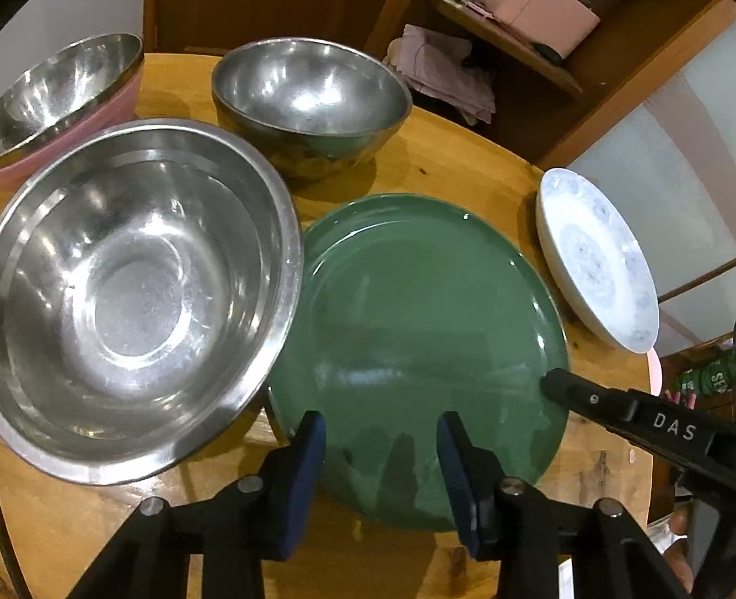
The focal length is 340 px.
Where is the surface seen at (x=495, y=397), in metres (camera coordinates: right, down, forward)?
(0.069, 0.052, 0.168)

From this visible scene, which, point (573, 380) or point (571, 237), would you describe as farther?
point (571, 237)

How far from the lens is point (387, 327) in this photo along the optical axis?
16.2cm

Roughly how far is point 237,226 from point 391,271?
0.080m

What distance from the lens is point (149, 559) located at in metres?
0.044

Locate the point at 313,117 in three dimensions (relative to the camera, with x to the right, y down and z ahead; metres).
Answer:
(-0.031, -0.105, 0.174)

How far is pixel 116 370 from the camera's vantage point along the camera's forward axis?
113mm

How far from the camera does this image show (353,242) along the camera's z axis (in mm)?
169

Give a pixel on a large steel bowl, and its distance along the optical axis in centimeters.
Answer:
[131, 298], 12.5 centimeters

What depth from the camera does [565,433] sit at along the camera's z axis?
182 mm

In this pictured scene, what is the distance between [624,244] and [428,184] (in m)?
0.228

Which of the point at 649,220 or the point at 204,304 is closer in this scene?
the point at 204,304

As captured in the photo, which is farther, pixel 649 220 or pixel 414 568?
pixel 649 220

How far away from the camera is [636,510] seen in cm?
17.9

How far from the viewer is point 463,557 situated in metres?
0.132

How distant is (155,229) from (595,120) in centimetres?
62.2

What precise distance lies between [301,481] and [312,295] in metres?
0.088

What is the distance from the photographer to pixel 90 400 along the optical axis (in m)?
0.099
